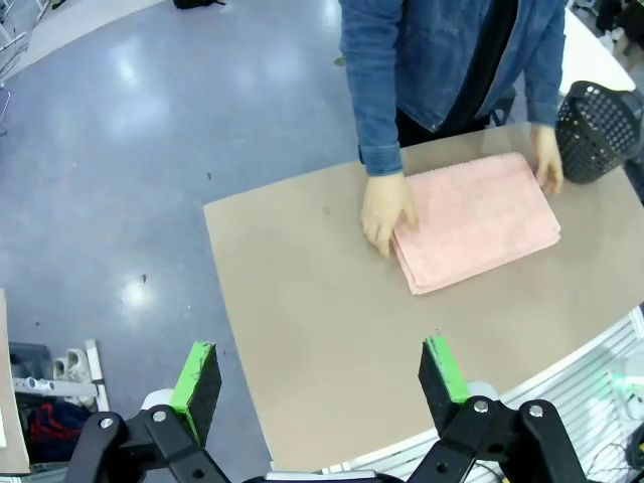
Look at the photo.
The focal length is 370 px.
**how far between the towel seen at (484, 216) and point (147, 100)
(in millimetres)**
2161 mm

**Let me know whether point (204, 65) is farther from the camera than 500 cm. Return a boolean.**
false

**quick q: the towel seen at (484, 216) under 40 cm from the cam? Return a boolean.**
false

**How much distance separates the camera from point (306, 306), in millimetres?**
709 mm

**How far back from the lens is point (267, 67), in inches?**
83.6 in

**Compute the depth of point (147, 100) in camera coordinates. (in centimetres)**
205.1 cm

